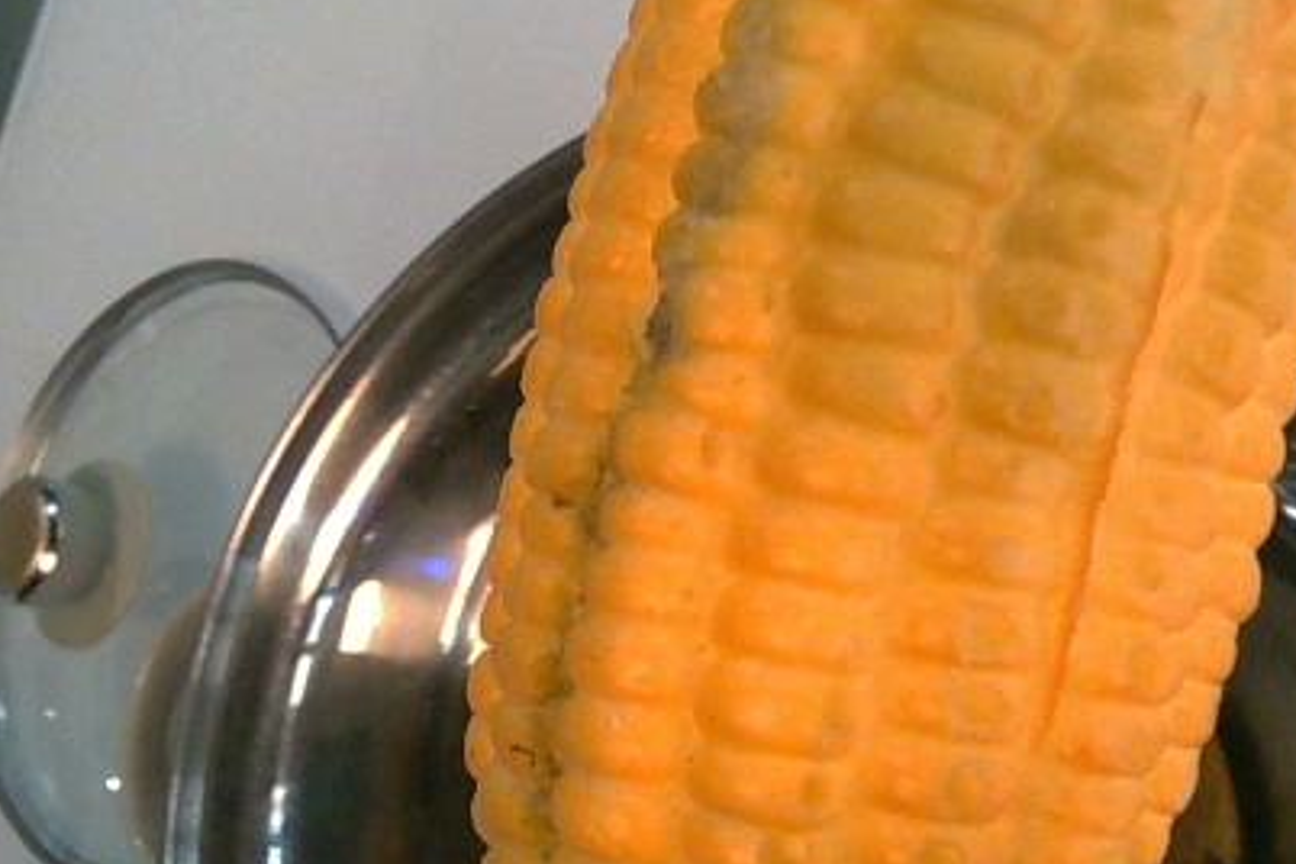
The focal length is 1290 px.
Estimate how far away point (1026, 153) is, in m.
0.07
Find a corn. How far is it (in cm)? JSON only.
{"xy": [926, 556], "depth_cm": 6.7}
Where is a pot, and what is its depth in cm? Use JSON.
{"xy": [282, 778], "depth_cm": 26.5}
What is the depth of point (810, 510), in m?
0.07
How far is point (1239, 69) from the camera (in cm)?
6.8
